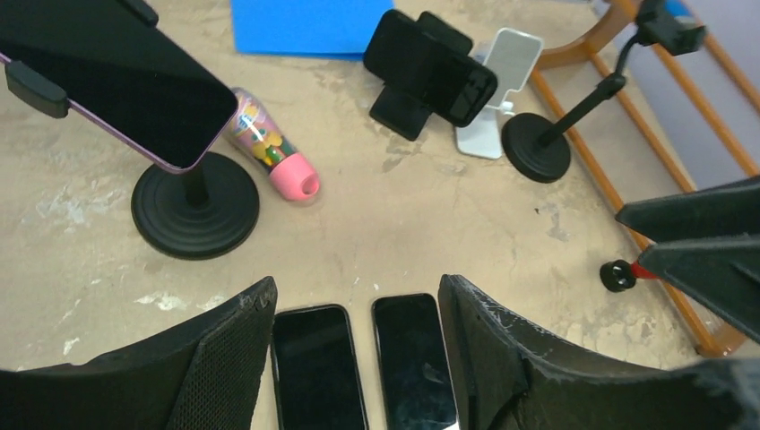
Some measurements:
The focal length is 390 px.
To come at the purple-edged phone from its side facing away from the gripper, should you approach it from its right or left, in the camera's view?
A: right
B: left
B: left
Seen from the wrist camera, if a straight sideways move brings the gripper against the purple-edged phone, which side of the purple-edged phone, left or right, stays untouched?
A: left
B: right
A: left
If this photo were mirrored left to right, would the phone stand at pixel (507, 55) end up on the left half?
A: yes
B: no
A: yes
